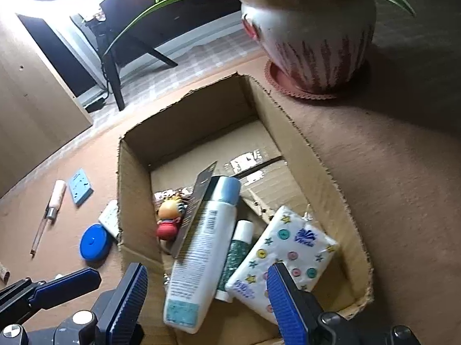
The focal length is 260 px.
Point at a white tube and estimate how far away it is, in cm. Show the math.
Pixel: (205, 250)
Endpoints: (182, 246), (225, 260)
Size in pixels = √((225 - 182)² + (260 - 246)²) = 45 px
Actual size ≈ 3.9 cm
Distance = focal length · actual size / size in pixels = 260 · 3.9 / 45 = 22.5 cm
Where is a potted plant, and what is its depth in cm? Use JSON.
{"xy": [312, 34], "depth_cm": 19.2}
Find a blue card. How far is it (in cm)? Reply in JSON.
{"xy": [79, 186], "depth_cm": 38.5}
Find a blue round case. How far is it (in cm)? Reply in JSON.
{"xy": [95, 241], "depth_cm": 29.9}
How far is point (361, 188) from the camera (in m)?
0.21
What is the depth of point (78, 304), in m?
0.28
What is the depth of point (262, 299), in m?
0.17
